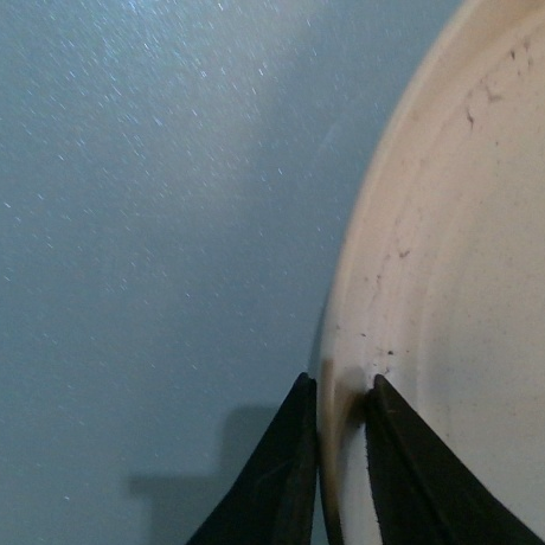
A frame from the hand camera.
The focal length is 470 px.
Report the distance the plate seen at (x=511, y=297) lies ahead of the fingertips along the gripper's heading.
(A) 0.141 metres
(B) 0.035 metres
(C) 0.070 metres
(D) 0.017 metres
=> D
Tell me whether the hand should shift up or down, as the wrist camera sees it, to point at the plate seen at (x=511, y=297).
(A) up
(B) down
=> A
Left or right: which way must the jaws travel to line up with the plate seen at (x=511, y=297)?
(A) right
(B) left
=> A
